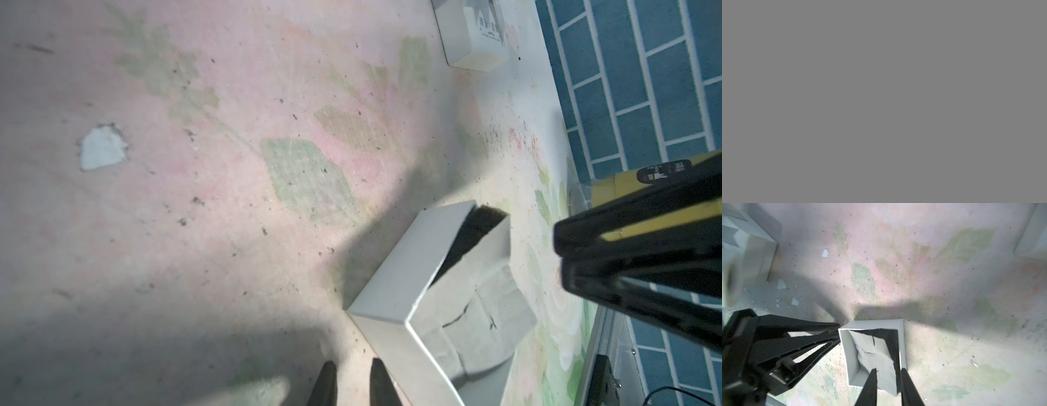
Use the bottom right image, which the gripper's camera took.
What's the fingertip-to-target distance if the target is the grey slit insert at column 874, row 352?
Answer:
3.5 cm.
